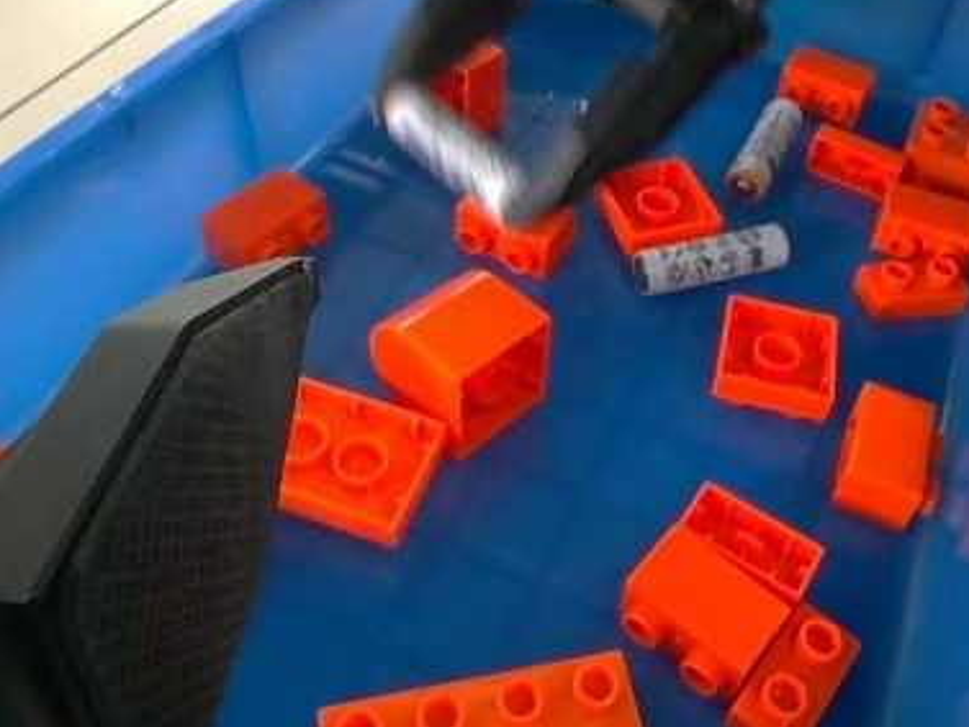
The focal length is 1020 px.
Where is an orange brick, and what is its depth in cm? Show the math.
Pixel: (805, 669)
Edges: (761, 666), (823, 708)
Span in the image = √((823 − 761)² + (708 − 666)²) = 75 px
Actual span ≈ 1.4 cm
Depth = focal length × actual span / span in the image = 1020 × 1.4 / 75 = 19.0 cm
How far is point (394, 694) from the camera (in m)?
0.196
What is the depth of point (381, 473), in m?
0.219
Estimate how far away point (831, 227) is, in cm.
30.9
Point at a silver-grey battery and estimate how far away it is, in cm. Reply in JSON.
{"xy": [741, 253], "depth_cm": 28.2}
